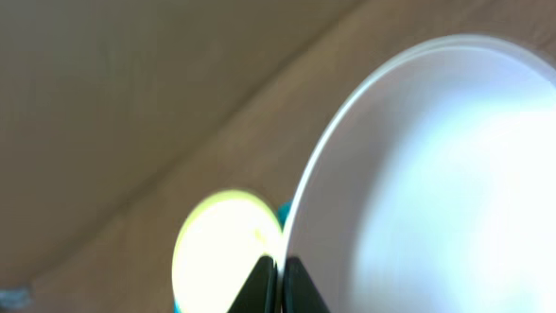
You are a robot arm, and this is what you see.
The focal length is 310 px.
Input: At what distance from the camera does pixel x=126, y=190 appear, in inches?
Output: 24.2
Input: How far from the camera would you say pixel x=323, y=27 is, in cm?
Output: 53.4
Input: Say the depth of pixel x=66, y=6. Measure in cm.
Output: 36.9
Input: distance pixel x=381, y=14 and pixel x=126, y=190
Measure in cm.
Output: 56.7
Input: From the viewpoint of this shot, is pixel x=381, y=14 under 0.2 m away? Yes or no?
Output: No
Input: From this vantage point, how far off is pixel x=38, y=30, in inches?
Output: 14.8
